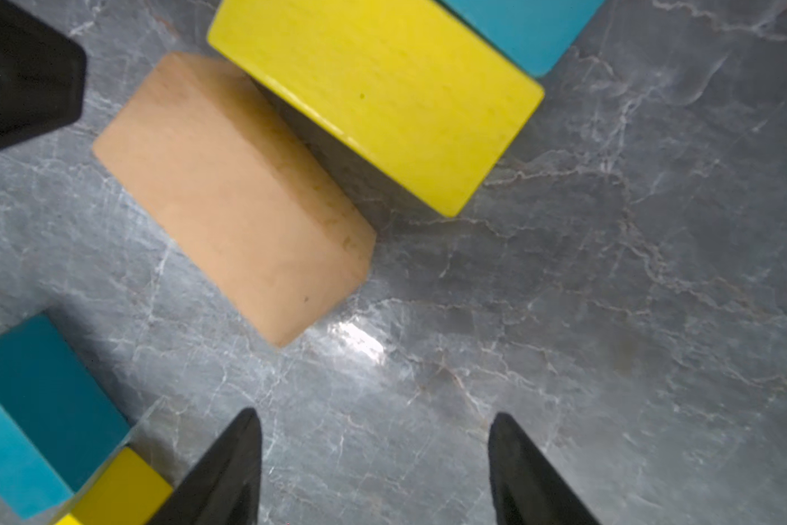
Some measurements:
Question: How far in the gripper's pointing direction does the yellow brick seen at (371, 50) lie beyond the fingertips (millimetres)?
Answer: 14 millimeters.

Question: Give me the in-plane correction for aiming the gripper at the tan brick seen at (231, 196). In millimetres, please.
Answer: 30 millimeters left / 56 millimeters up.

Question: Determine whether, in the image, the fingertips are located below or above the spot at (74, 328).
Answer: Below.

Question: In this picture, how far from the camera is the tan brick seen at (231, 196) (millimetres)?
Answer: 81 millimeters.

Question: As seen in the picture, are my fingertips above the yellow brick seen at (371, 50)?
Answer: No.

